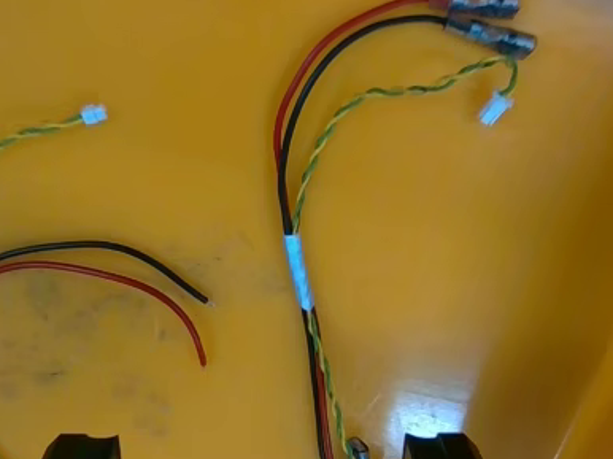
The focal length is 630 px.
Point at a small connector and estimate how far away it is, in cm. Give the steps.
Position in the image: (505, 42)
Opposite edges: (447, 23), (534, 50)
Size in the image = √((534 - 447)² + (50 - 23)²) = 91 px
Physical size ≈ 2.3 cm
Depth = focal length · physical size / size in the image = 630 · 2.3 / 91 = 15.9 cm
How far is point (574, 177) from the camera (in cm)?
17.0
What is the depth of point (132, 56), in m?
0.161
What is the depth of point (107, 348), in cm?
18.8
